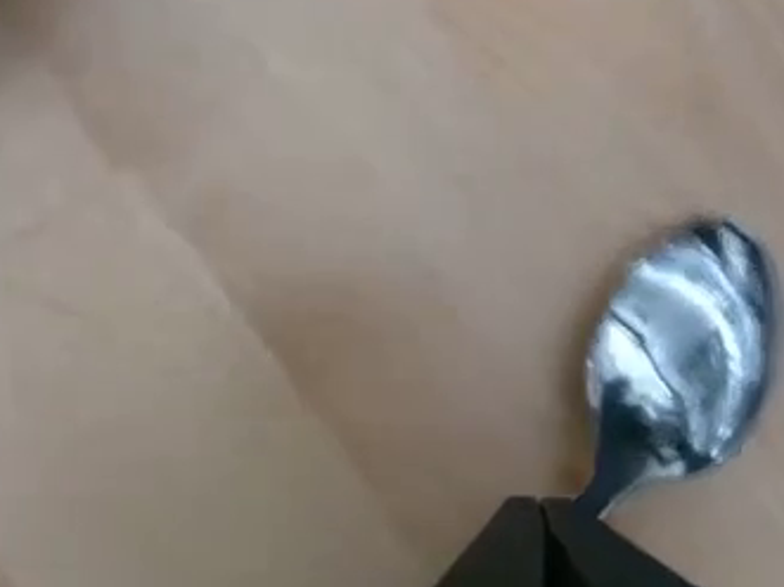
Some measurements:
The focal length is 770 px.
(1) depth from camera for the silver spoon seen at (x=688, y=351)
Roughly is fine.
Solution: Somewhere near 4 in.
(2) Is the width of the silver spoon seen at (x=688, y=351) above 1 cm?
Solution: yes
